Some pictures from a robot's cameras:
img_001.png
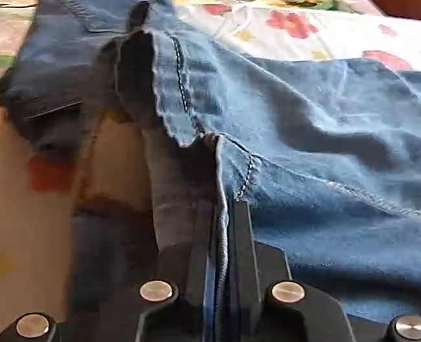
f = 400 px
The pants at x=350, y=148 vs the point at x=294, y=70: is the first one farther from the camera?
no
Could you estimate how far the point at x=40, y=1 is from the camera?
around 307 mm
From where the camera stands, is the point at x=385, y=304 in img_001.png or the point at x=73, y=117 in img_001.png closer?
the point at x=385, y=304 in img_001.png
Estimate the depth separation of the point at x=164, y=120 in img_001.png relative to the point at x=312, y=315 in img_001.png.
around 93 mm
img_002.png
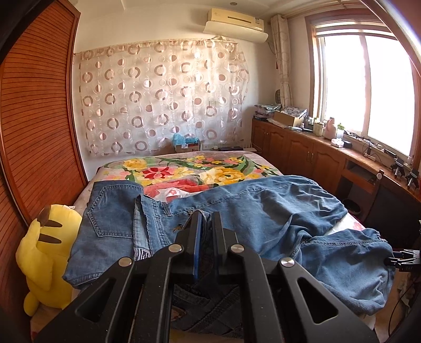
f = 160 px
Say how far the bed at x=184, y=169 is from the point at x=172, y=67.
around 1276 mm
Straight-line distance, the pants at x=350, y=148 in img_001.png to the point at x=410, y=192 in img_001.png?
around 50 mm
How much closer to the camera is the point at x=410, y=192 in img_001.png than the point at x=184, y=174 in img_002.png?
841 mm
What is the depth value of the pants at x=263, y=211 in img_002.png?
around 352 mm
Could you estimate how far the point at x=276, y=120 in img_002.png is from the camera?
around 1696 mm
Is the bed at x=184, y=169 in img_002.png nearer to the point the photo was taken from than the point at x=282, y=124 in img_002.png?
yes
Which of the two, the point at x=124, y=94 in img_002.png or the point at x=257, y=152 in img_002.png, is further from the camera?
the point at x=257, y=152 in img_002.png
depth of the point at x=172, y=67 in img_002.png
around 1535 mm
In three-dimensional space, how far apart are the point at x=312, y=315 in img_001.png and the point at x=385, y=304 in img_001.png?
around 126 mm
